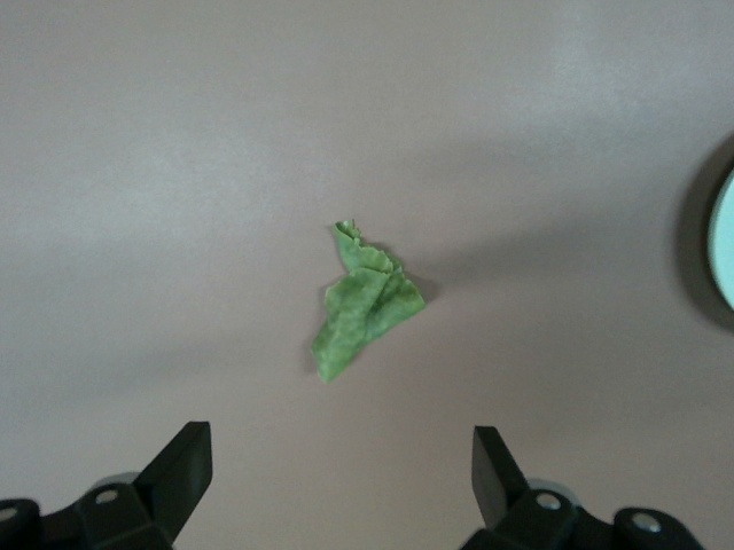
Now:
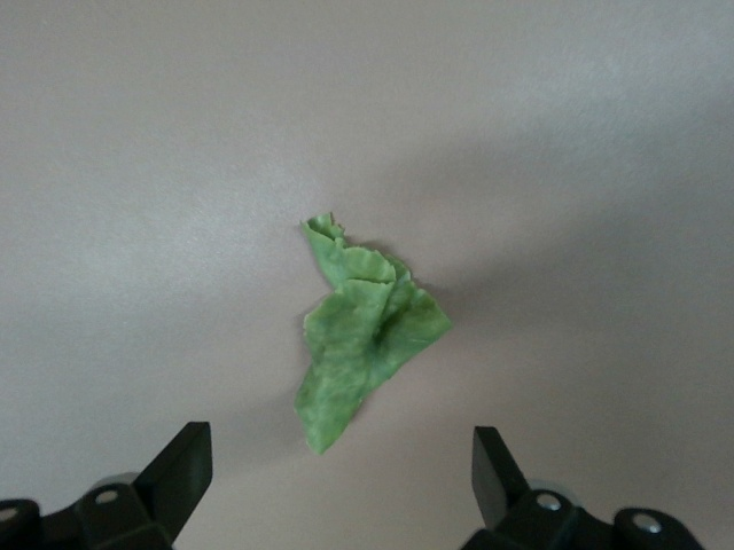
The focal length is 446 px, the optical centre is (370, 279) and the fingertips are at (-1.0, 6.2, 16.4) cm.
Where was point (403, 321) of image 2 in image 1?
[393, 299]
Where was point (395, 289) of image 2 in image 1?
[391, 277]
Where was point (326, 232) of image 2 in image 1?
[348, 232]
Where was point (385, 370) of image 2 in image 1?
[378, 331]
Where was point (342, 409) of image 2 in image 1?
[345, 354]
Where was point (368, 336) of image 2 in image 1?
[369, 306]
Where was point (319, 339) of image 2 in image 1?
[335, 305]
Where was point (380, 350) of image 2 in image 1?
[375, 317]
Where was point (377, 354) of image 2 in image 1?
[373, 320]
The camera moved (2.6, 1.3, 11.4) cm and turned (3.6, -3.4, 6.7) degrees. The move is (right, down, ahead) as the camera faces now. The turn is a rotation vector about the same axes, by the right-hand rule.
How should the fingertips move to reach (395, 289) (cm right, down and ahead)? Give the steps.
Same point in image 1: (391, 277)
Lens distortion: small
Corrected for the turn = (391, 277) rotated by (-3.6, 3.4, -6.7) degrees = (419, 301)
Parallax in x = 419 - 395 = 24 px
Pixels from centre = 419 - 370 = 49 px
Depth = (focal length × move right - pixels from centre × move ahead) / parallax = (446 × 2.6 - 49 × 11.4) / 24 = (1159.6 - 558.6) / 24 = 601 / 24 = 25.0 cm
Right of the camera = (x - centre x) × depth / focal length = (395 - 370) × 25.0 / 446 = 1.4 cm
Down from the camera = (y - centre y) × depth / focal length = (289 - 279) × 25.0 / 446 = 0.6 cm
Offset = (right, down, depth) - fingertips = (1.4, 0.6, 25.0) - (-1.0, 6.2, 16.4) = (2.4, -5.6, 8.6) cm
Between the fingers? no
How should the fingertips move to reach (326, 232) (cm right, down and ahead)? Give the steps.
Same point in image 1: (348, 232)
Lens distortion: small
Corrected for the turn = (348, 232) rotated by (-3.6, 3.4, -6.7) degrees = (371, 262)
Parallax in x = 371 - 326 = 45 px
Pixels from centre = 371 - 370 = 1 px
Depth = (focal length × move right - pixels from centre × move ahead) / parallax = (446 × 2.6 - 1 × 11.4) / 45 = (1159.6 - 11.4) / 45 = 1148.2 / 45 = 25.5 cm
Right of the camera = (x - centre x) × depth / focal length = (326 - 370) × 25.5 / 446 = -2.5 cm
Down from the camera = (y - centre y) × depth / focal length = (232 - 279) × 25.5 / 446 = -2.7 cm
Offset = (right, down, depth) - fingertips = (-2.5, -2.7, 25.5) - (-1.0, 6.2, 16.4) = (-1.5, -8.9, 9.1) cm
Between the fingers? no
